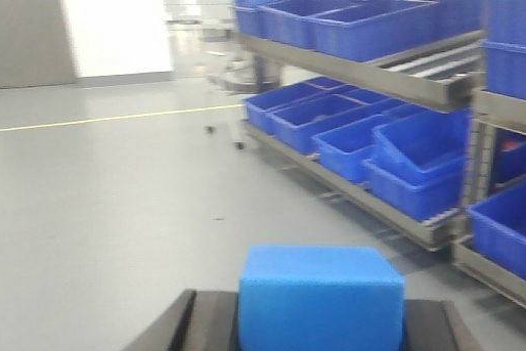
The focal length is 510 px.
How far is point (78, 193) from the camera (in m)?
2.61
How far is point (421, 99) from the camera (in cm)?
169.4
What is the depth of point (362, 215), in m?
2.35
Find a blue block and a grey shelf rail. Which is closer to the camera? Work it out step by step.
Blue block: at (321, 307), depth ≈ 10.1 cm
Grey shelf rail: at (435, 76), depth ≈ 170.8 cm
Comparison: 10.1 < 170.8
Answer: blue block
